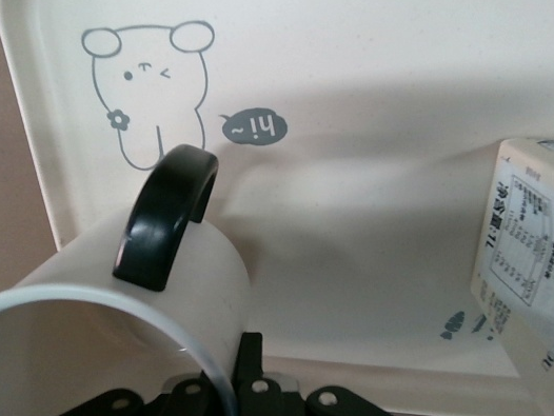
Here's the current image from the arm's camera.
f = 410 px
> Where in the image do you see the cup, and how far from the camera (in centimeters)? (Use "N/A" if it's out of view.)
(133,304), 11.2 centimetres
